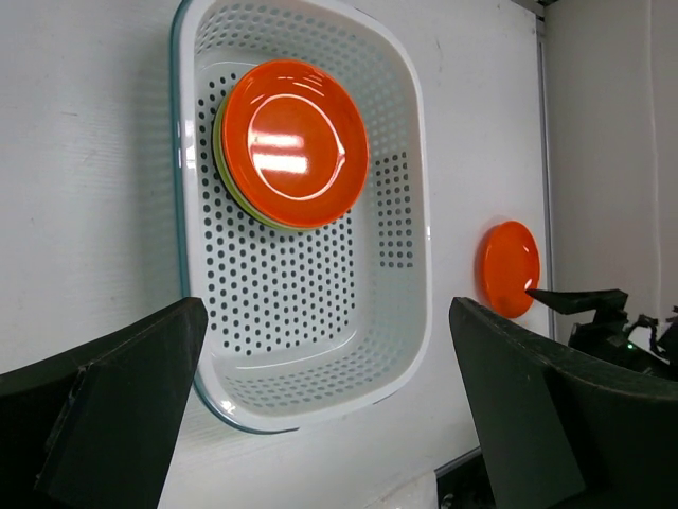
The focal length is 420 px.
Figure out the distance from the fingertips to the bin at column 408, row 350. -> My estimate: 29.0 centimeters.
